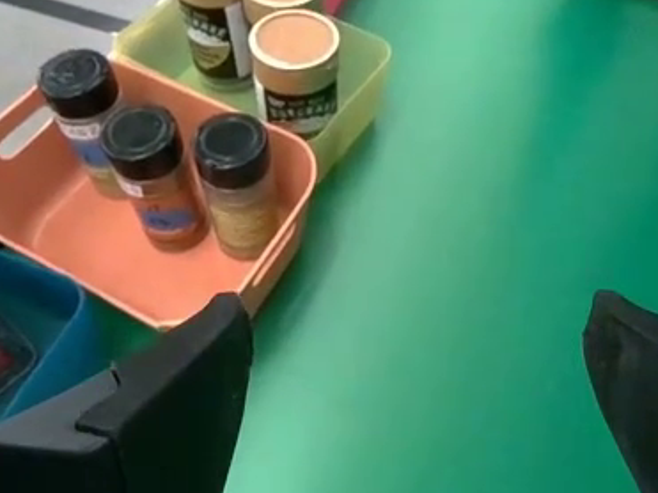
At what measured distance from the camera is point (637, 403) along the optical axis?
0.086 m

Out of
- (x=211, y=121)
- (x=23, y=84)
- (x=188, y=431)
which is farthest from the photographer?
(x=23, y=84)

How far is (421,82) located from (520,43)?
0.116 m

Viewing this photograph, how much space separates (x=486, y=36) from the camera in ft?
1.777

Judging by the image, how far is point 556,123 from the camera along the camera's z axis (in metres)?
0.484

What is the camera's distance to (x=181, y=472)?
0.077 meters

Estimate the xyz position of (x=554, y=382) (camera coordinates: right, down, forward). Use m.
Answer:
(0.147, 0.088, 0.368)

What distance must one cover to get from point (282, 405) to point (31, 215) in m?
0.227

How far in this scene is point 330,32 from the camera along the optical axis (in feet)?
1.232

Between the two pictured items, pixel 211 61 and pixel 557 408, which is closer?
pixel 557 408

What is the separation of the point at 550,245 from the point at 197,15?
316 mm

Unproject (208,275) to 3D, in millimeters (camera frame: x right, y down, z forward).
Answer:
(-83, 20, 408)

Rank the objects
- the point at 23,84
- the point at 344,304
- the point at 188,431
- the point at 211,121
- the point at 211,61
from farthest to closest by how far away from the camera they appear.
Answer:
the point at 23,84
the point at 211,61
the point at 344,304
the point at 211,121
the point at 188,431

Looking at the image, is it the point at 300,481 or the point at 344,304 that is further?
the point at 344,304

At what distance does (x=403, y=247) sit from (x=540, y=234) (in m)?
0.105

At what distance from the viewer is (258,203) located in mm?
361

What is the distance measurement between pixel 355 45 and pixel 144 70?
16.1cm

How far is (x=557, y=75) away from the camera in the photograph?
20.27 inches

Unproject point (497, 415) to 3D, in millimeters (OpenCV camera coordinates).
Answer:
(106, 106, 359)

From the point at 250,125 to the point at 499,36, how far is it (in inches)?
12.68

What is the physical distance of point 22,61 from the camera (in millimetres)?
1731

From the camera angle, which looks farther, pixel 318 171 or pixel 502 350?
pixel 318 171

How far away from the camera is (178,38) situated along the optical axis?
49.0cm
